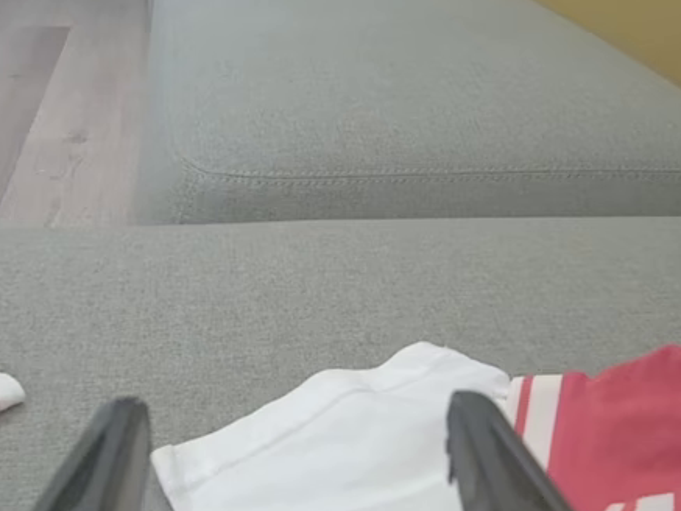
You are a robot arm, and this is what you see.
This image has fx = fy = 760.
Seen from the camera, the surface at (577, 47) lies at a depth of 0.893 m.
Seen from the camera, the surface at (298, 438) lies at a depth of 0.266 m.
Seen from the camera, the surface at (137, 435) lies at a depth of 0.095 m.
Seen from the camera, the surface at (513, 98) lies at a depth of 0.714 m.
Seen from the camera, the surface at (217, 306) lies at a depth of 0.356 m.
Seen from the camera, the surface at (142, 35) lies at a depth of 2.275 m.
